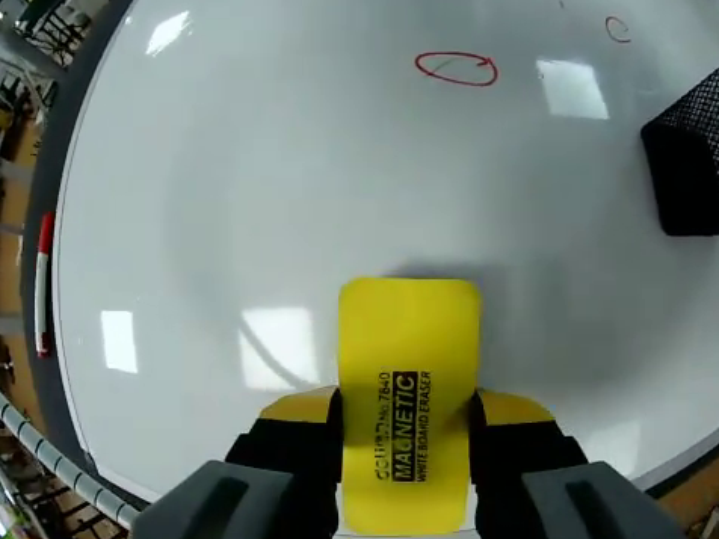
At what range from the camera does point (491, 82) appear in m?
0.139

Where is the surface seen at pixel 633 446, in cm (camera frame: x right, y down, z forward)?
(15.2, 10.8, 11.0)

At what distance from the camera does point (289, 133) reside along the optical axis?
6.16 inches

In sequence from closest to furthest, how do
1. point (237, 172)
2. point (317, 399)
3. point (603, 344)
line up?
point (317, 399) → point (603, 344) → point (237, 172)

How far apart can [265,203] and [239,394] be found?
101mm

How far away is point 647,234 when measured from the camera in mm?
119

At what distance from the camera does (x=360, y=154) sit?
14.9 centimetres

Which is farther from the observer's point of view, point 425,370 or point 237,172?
point 237,172

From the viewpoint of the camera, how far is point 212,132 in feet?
0.545

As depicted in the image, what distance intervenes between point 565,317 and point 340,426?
0.111 meters

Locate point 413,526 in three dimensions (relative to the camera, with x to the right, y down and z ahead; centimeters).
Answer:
(1.6, 9.8, 9.1)

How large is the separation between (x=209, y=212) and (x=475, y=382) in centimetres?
15.4

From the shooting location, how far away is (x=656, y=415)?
0.109 metres

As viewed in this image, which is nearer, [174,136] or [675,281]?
[675,281]

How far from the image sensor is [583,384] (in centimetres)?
12.1

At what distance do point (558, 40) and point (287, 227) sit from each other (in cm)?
20.2

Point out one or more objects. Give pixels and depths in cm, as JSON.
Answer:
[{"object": "eraser", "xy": [402, 391], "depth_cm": 9.9}]

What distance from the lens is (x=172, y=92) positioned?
177 millimetres
